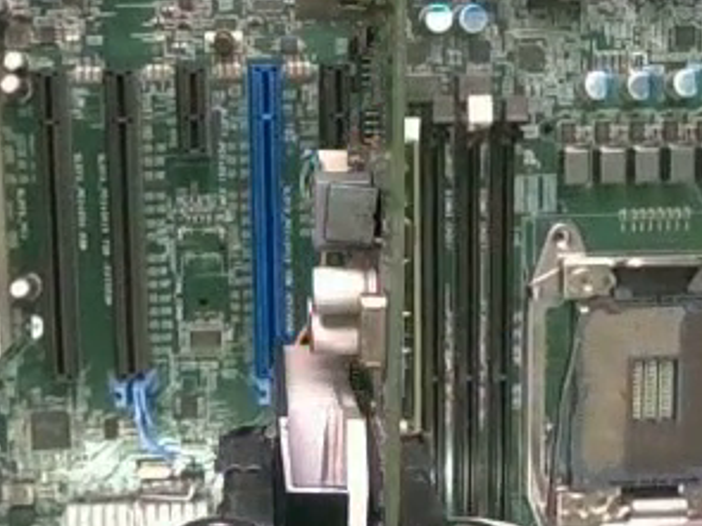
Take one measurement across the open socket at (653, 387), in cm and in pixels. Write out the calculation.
Actual span ≈ 8.0 cm
Edge pixels: (653, 255), (653, 515)
Apparent span = 515 - 255 = 260 px
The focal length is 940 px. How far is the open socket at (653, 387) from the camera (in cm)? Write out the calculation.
Depth = focal length × actual span / apparent span = 940 × 8.0 / 260 = 28.9 cm
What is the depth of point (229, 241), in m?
0.276
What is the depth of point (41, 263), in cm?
27.4
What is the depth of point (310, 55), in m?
0.272
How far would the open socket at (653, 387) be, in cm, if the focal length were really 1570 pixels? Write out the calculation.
Depth = focal length × actual span / apparent span = 1570 × 8.0 / 260 = 48.3 cm
